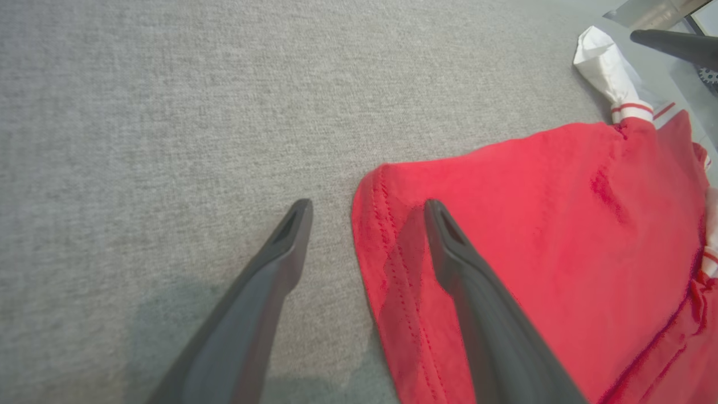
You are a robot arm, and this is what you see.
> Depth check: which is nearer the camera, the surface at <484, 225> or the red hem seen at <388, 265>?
the red hem seen at <388, 265>
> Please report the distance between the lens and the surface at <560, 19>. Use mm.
284 mm
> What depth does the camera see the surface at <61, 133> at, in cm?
8.9 cm
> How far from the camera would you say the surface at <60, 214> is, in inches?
3.3 in
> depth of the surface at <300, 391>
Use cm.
9.4 cm
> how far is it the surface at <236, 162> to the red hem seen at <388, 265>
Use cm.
7.4 cm
